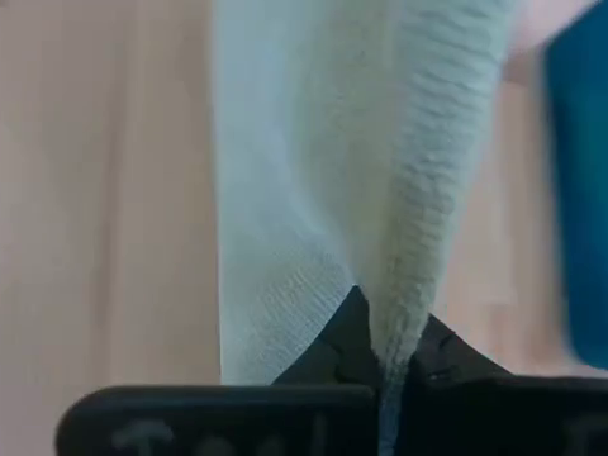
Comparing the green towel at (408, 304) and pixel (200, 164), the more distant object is pixel (200, 164).
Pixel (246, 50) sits 18.9 centimetres from the camera.
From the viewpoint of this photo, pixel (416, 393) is 6.3 centimetres away.
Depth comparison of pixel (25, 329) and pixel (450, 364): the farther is pixel (25, 329).
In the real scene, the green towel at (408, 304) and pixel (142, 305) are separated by 11.7 centimetres, point to point.
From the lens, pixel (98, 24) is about 17.5 centimetres away.
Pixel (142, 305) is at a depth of 16.3 centimetres.
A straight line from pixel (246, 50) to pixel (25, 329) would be 14.3 centimetres long.
